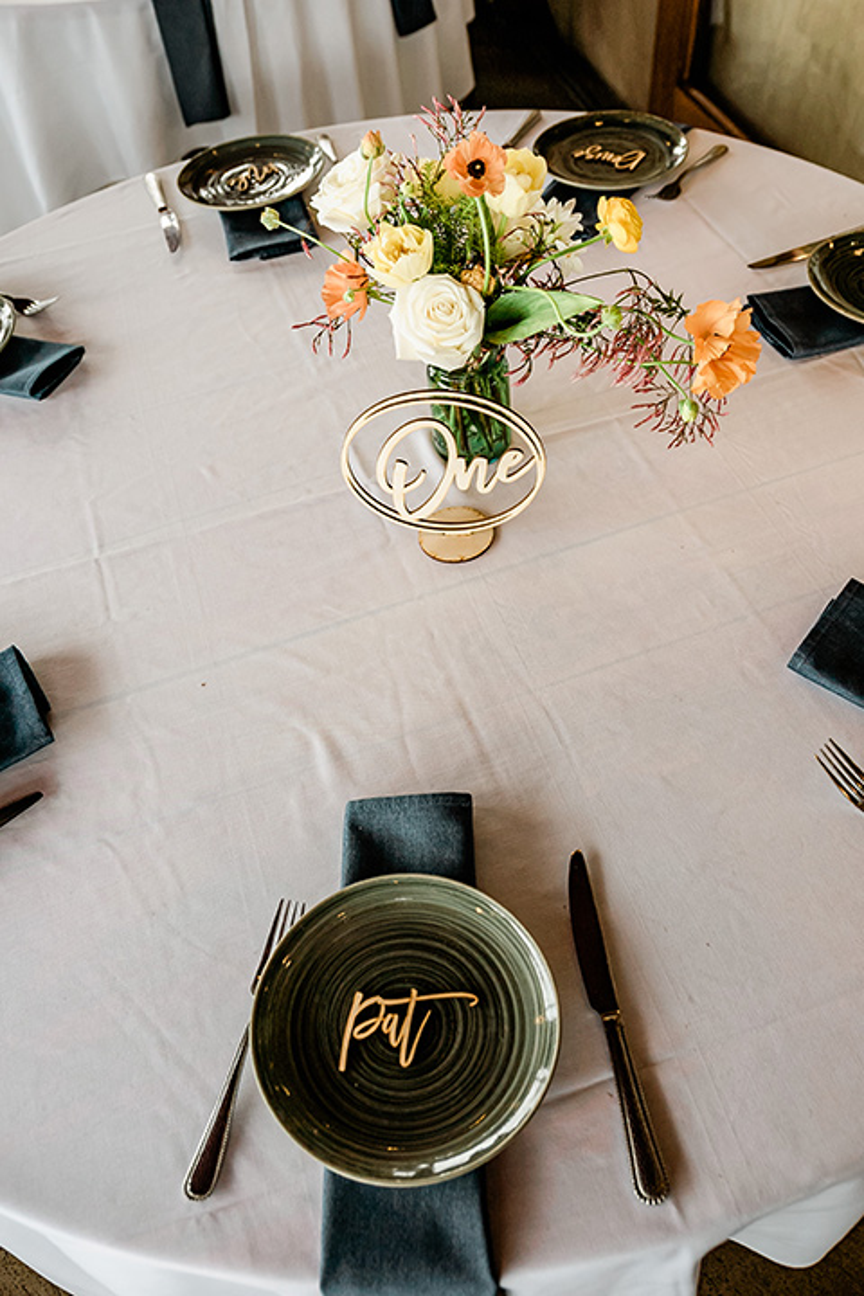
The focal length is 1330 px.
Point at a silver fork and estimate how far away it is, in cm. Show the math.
Pixel: (231, 1088)
Edge pixels: (195, 1199), (288, 900)
Apparent size = √((288 - 195)² + (1199 - 900)²) = 313 px
Physical size ≈ 21.0 cm
Distance = focal length × physical size / apparent size = 1330 × 21.0 / 313 = 89.2 cm
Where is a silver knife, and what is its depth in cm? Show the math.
Pixel: (616, 1035)
Edge pixels: (573, 855), (656, 1201)
Apparent size = √((656 - 573)² + (1201 - 855)²) = 356 px
Physical size ≈ 24.4 cm
Distance = focal length × physical size / apparent size = 1330 × 24.4 / 356 = 91.2 cm
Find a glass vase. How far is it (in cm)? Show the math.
Pixel: (468, 420)
Edge pixels: (468, 461), (485, 351)
Apparent size = √((485 - 468)² + (461 - 351)²) = 111 px
Physical size ≈ 9.9 cm
Distance = focal length × physical size / apparent size = 1330 × 9.9 / 111 = 118.6 cm
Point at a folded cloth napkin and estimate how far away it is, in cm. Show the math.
Pixel: (263, 238)
Edge pixels: (225, 242), (310, 220)
Apparent size = √((310 - 225)² + (242 - 220)²) = 88 px
Physical size ≈ 10.0 cm
Distance = focal length × physical size / apparent size = 1330 × 10.0 / 88 = 151.1 cm
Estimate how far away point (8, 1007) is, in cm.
97.0
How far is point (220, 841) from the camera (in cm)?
104.4
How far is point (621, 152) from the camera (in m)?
1.59
